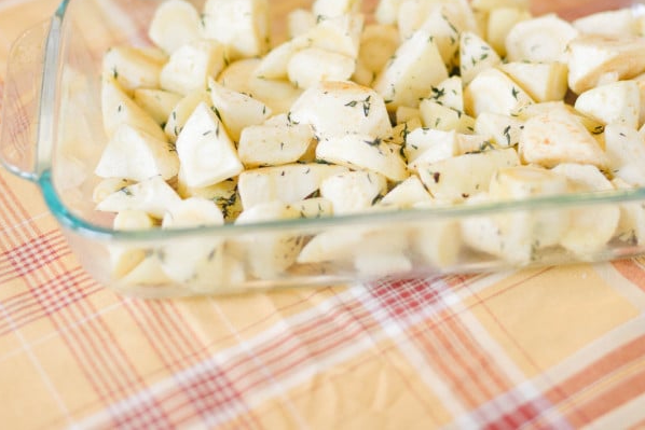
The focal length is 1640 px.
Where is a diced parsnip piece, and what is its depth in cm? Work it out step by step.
Pixel: (353, 246)
Edge pixels: (302, 249), (405, 243)
Span in pixels = sqrt((405 - 302)**2 + (249 - 243)**2) = 103 px
Physical span ~ 4.0 cm
Distance = focal length * physical span / span in pixels = 1640 * 4.0 / 103 = 63.7 cm
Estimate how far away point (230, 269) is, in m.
0.650
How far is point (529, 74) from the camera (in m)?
0.715
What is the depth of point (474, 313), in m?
0.665
